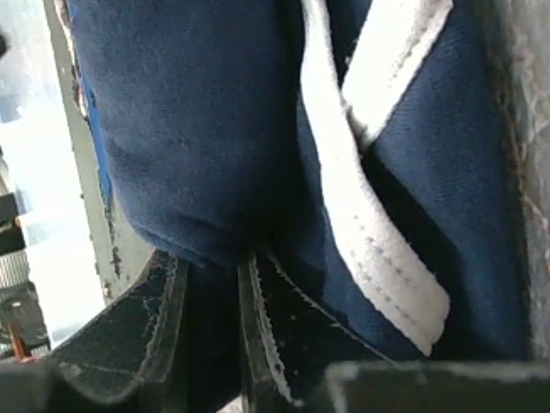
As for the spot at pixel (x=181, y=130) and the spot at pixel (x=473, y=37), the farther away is the spot at pixel (x=181, y=130).
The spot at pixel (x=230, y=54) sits 0.10 meters from the camera.
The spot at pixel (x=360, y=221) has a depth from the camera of 0.09 meters.
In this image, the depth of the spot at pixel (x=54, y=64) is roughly 0.31 meters.
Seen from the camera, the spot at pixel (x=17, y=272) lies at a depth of 3.67 meters.
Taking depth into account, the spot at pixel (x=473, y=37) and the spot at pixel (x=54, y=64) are 0.27 meters apart.
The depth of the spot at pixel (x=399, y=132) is 0.09 meters.
